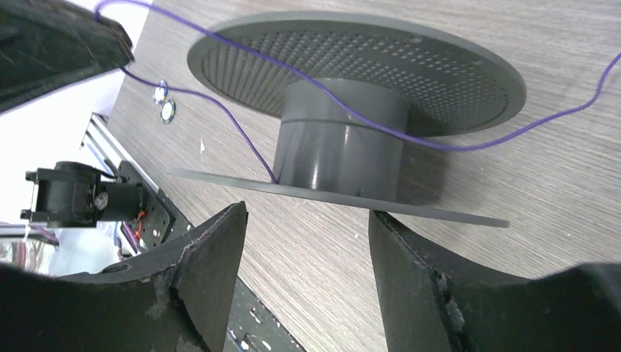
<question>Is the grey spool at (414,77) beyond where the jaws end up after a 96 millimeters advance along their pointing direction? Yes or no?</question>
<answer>no</answer>
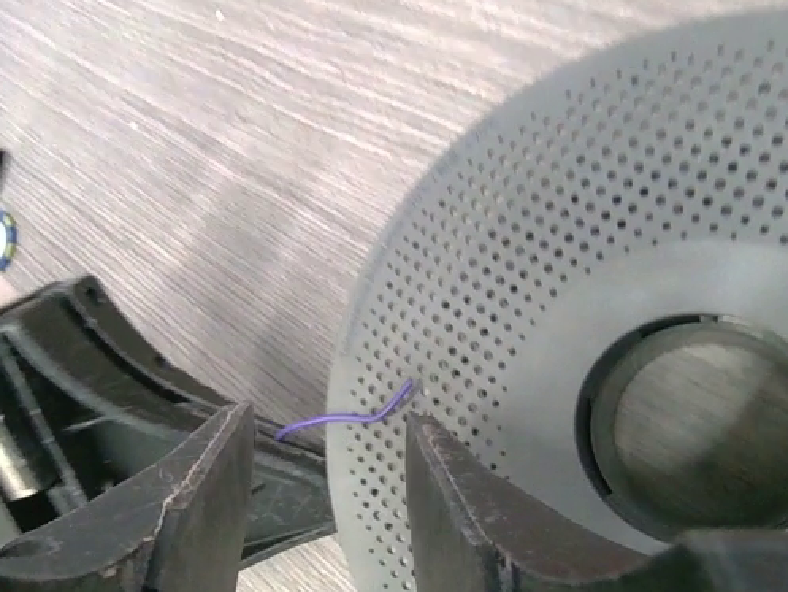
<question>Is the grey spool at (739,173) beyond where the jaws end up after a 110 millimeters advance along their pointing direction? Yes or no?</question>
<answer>no</answer>
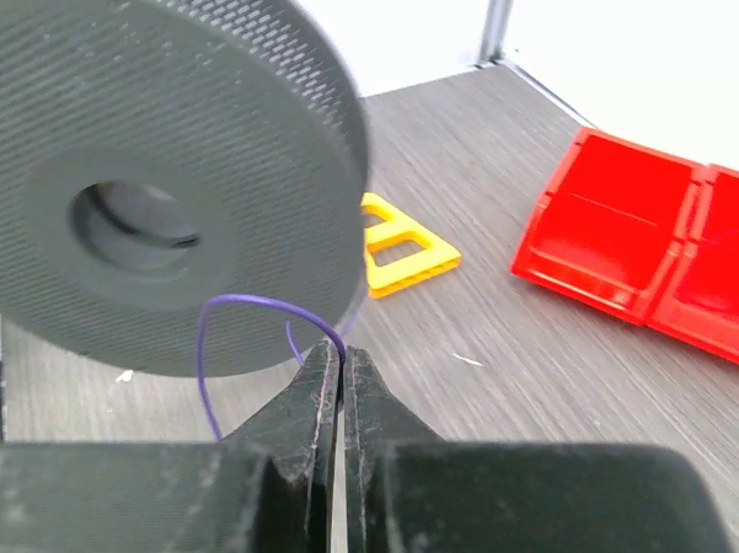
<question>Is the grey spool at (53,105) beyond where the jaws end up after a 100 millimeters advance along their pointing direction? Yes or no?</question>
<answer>no</answer>
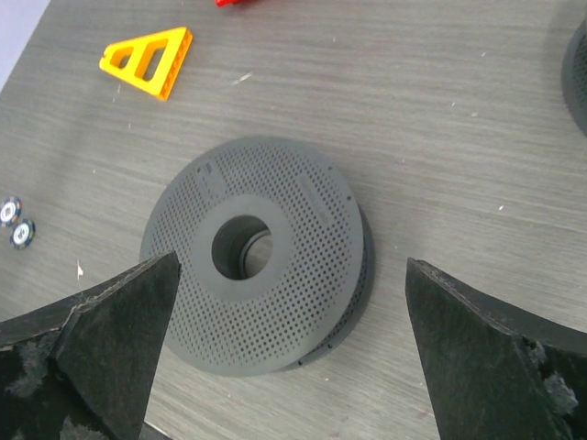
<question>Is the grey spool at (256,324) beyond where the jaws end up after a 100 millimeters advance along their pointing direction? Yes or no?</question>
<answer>no</answer>
